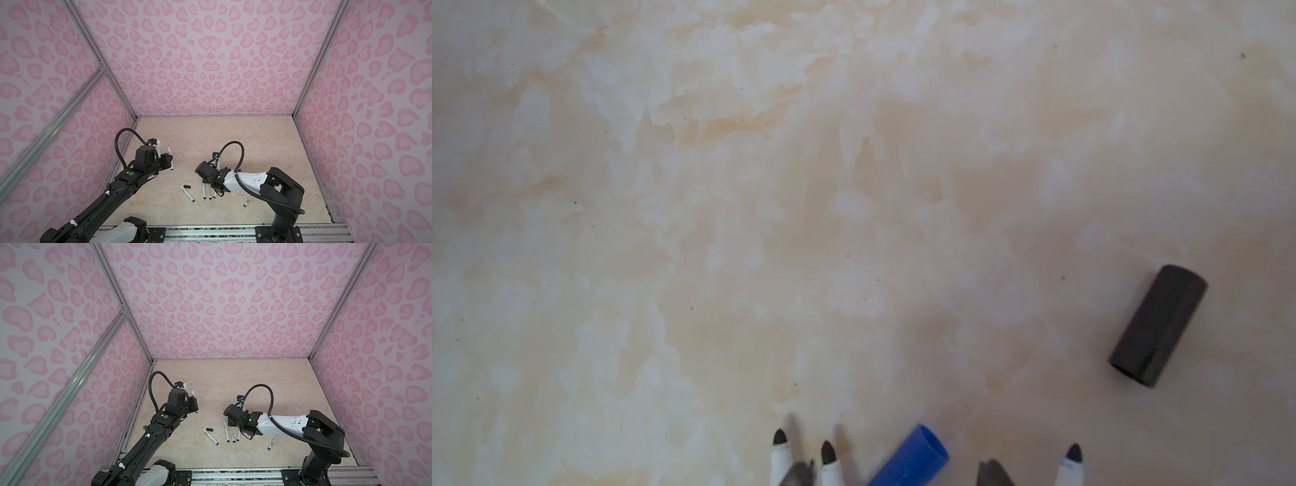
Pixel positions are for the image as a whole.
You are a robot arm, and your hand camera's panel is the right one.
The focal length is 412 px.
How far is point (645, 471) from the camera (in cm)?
16.2
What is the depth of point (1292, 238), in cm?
12.9
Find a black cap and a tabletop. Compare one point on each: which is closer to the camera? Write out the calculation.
Black cap: at (1158, 325), depth ≈ 12.3 cm
Tabletop: at (753, 137), depth ≈ 18.0 cm
Comparison: 12.3 < 18.0
Closer: black cap
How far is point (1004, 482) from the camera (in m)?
0.084
